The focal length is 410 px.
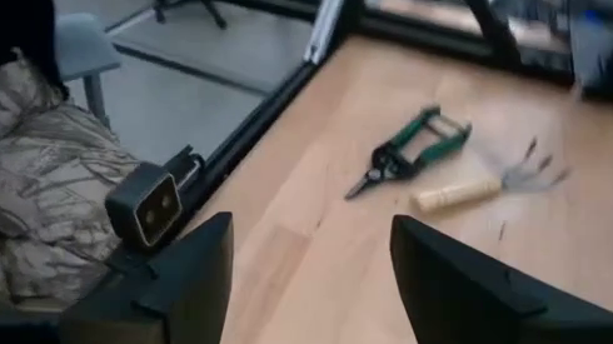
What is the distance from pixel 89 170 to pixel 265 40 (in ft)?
6.399

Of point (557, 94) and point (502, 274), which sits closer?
point (502, 274)

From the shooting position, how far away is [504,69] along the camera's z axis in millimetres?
547

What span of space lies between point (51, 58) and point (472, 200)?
634 mm

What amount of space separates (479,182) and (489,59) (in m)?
0.252

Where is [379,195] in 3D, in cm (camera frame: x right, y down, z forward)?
(6.4, 2.1, 36.4)

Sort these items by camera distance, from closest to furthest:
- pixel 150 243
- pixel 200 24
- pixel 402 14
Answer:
pixel 150 243, pixel 402 14, pixel 200 24

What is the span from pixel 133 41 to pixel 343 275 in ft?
7.523

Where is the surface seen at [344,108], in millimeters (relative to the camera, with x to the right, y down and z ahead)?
(42, -72, 459)

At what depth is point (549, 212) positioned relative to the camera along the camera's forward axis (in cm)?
37.1

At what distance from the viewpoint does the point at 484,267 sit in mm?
77

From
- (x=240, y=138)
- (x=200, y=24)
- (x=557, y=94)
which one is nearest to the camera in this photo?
(x=240, y=138)

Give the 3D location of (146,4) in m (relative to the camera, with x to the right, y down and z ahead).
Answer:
(-1.046, -1.099, 2.555)

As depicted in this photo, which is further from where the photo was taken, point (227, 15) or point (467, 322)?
point (227, 15)

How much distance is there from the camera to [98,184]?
1.692 ft

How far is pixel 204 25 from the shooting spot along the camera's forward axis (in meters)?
2.404

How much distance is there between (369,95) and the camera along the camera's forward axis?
48.3 centimetres

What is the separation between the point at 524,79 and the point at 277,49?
73.51 inches

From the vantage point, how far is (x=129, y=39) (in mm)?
2219

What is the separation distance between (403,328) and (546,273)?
0.129m

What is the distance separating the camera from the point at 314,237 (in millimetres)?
325

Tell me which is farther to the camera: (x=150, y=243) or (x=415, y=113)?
(x=415, y=113)

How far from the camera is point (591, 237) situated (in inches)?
13.91
